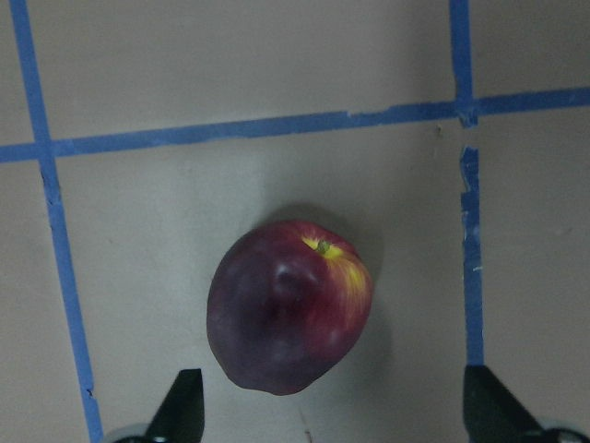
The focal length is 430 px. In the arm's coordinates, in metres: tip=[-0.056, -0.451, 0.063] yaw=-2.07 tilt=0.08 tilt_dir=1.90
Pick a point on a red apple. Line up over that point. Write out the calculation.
Red apple: pixel (288, 318)
Spot straight below the gripper: (329, 338)
Gap right in the picture ≈ -0.018 m
Gap up in the picture ≈ 0.011 m
Picture right, in the arm's axes = (cos(yaw), sin(yaw)) = (cos(-2.07), sin(-2.07)) = (-0.479, -0.878)
Picture up, in the arm's axes = (-sin(yaw), cos(yaw)) = (0.878, -0.479)
Move = gap right × picture right + gap up × picture up = -0.018 × (-0.479, -0.878) + 0.011 × (0.878, -0.479) = (0.018, 0.011) m
New position = tip + move = (-0.056, -0.451) + (0.018, 0.011) = (-0.038, -0.440) m
Length of the move = √(0.018² + 0.011²) = 0.021 m
Lined up before the move (within 0.02 m)? 0.021 ≥ 0.02, so no
